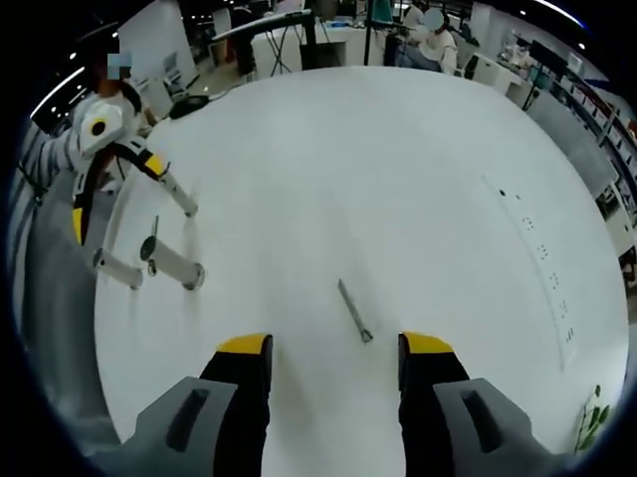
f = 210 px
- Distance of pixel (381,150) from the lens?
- About 23.1 cm from the camera.
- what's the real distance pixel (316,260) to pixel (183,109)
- It comes to 48.6 cm.
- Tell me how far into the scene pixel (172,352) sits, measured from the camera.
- Looks like 13.1 cm.
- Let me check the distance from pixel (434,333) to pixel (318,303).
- roughly 9.4 cm
